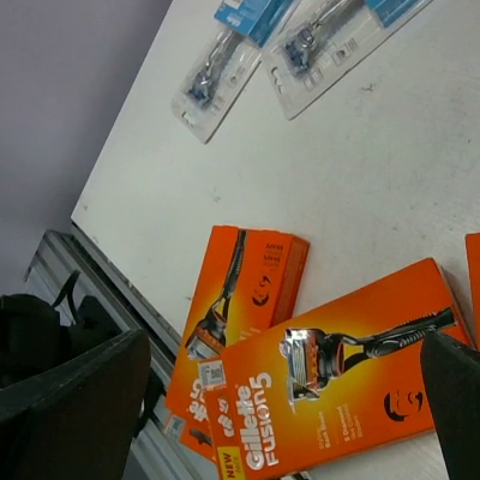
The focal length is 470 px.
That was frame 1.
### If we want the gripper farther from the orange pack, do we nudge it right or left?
left

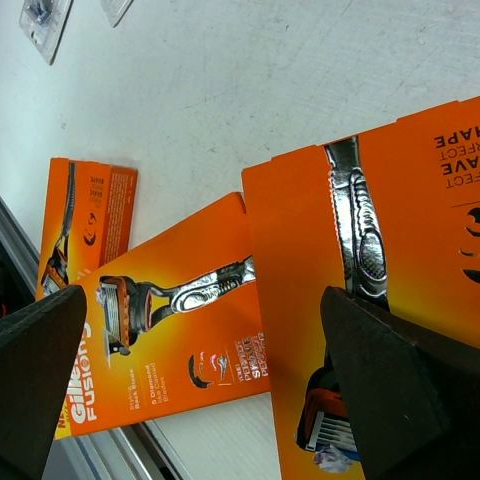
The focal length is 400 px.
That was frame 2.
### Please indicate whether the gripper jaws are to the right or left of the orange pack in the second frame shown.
left

